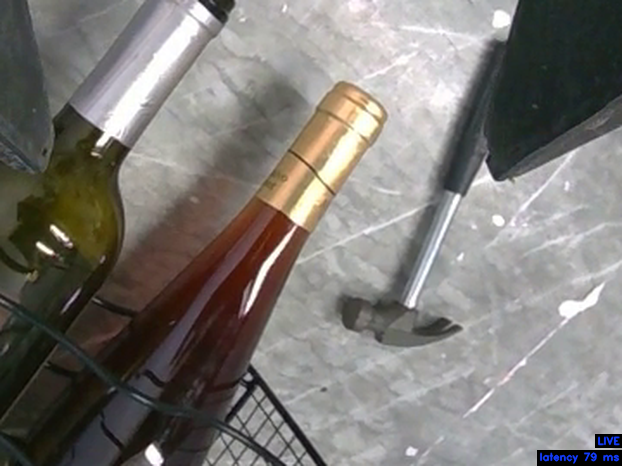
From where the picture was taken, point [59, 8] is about thirty-one centimetres away.
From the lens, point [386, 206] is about forty centimetres away.
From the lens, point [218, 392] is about thirty-two centimetres away.
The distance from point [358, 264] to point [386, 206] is three centimetres.
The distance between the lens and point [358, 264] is forty centimetres.
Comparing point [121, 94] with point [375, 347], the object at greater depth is point [375, 347].
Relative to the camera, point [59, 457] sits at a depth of thirty centimetres.
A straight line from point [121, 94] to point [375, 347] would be twenty-one centimetres long.
